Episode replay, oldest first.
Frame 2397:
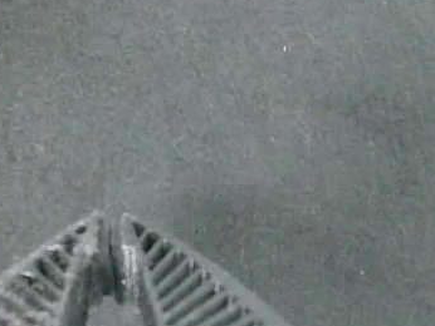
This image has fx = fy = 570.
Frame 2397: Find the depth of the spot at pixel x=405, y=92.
21.1 cm

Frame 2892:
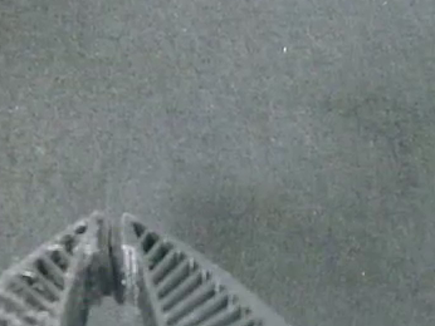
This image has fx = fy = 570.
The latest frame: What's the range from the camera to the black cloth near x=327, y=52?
20.8 cm

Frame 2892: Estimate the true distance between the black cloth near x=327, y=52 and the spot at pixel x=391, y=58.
2.4 cm

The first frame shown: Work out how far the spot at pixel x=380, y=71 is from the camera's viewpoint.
21.1 cm

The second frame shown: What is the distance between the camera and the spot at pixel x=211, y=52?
19.8 cm

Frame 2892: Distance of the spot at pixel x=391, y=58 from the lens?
21.3 cm

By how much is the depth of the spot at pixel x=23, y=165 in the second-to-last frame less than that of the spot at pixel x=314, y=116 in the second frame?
2.8 cm

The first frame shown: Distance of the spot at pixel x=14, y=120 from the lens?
17.5 cm

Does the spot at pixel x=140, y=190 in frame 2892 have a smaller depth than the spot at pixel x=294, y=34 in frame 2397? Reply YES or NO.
YES

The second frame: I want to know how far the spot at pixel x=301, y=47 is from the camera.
20.6 cm

